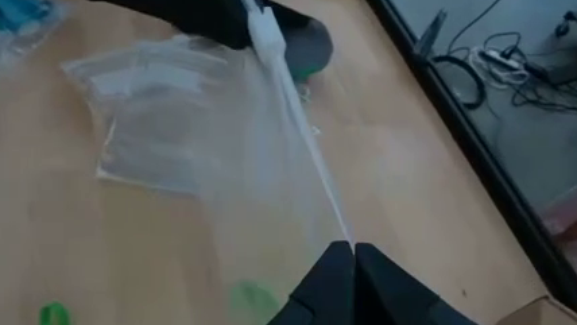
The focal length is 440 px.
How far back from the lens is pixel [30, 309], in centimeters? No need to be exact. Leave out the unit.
25
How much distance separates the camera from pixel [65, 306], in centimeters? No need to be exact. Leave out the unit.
25
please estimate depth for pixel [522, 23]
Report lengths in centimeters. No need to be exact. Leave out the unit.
249
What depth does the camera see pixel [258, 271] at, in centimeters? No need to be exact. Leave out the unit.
30
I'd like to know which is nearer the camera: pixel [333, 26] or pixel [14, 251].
pixel [14, 251]
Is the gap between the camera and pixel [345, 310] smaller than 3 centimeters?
No
